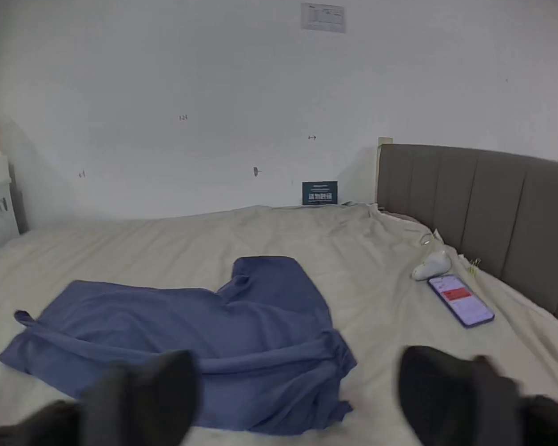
1. What's the length of the vector from the surface at [463, 40] to the surface at [307, 432] (metres)?
around 1.897 meters
2. Compare the depth of the surface at [368, 217] and the surface at [260, 122]. Which is farther?
the surface at [260, 122]
3. Looking at this photo, is the surface at [127, 93] or the surface at [307, 432] farther from where the picture was taken?
the surface at [127, 93]
4. Looking at this photo, what's the depth of the surface at [489, 102] (metres)?
around 1.109 meters
5. Say the depth of the surface at [213, 125]. Give it in metres.
around 1.117 meters
6. What is the true 3D distance from the surface at [213, 125] to the surface at [489, 102] (metres)?
around 1.667 meters
